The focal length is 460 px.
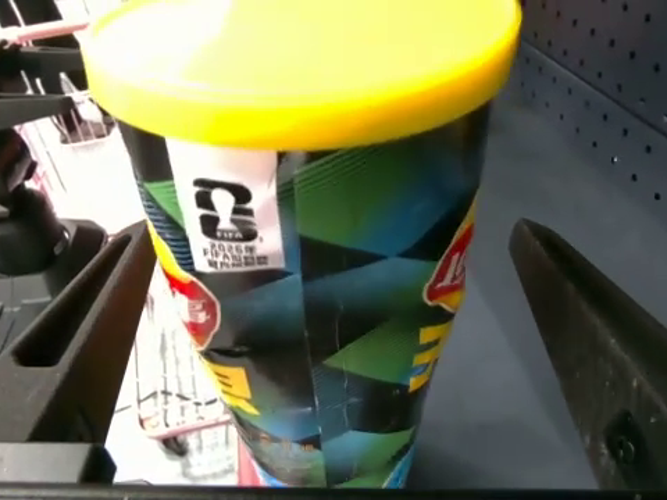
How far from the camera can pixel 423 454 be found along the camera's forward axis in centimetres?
22.9

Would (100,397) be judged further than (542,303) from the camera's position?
No

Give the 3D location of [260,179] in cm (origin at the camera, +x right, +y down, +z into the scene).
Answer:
(-1.0, -1.0, 6.3)

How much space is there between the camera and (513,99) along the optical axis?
0.490m

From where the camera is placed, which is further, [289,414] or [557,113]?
[557,113]

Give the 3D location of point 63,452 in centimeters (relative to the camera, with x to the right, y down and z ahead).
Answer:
(-3.8, 2.8, 6.0)

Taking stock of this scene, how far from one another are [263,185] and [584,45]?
1.396 ft

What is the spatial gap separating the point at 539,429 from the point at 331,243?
0.704 ft

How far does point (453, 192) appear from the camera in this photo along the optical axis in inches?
3.08

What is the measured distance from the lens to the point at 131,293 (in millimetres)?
100

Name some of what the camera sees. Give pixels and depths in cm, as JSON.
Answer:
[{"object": "green can", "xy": [313, 278], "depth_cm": 8.2}]

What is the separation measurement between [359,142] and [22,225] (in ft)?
1.641

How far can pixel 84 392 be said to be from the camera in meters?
0.078

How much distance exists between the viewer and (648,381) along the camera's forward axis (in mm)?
77

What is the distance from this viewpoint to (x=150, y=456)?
45.22 inches

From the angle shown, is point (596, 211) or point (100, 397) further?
point (596, 211)

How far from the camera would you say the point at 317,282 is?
83mm

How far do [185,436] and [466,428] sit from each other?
3.724 feet
